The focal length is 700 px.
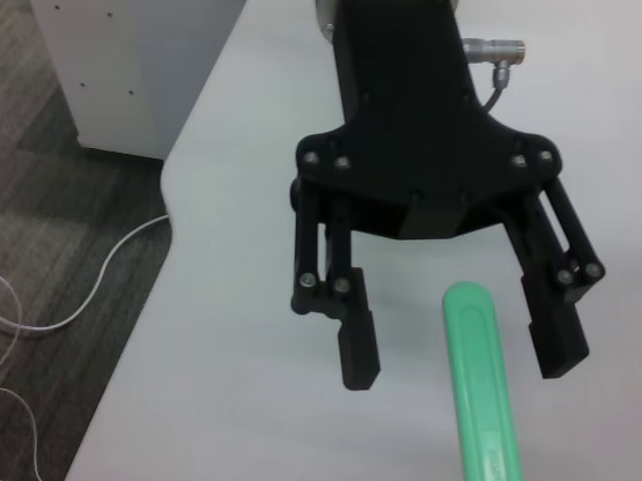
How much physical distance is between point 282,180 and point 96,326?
941mm

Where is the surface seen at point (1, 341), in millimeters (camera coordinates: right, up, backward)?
(-545, -173, -1220)

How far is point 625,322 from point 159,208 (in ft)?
3.877

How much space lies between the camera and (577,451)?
0.294 meters

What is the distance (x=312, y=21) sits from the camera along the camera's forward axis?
496 millimetres

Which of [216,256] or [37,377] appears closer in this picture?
[216,256]

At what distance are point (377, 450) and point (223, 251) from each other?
0.129 metres

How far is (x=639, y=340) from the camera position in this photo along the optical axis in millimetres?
329

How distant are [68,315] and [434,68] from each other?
3.749 feet

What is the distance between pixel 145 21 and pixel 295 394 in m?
0.978

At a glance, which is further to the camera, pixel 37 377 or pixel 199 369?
pixel 37 377

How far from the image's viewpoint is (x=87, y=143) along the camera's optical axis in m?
1.450

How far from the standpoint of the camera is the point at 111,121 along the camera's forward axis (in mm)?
1373

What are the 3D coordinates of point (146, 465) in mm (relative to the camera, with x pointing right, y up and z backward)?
(-71, -91, -289)

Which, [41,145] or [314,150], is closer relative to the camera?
[314,150]

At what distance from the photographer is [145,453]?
0.293 meters

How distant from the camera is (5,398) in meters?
1.154

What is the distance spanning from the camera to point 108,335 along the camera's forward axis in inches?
48.35

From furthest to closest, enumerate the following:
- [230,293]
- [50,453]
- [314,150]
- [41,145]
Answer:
[41,145], [50,453], [230,293], [314,150]

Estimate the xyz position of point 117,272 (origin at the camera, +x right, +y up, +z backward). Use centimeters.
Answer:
(-37.8, -5.9, -131.5)

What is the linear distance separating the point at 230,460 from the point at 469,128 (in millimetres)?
166

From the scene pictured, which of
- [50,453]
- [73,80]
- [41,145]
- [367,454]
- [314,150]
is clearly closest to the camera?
[314,150]

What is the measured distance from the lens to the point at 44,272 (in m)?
1.314
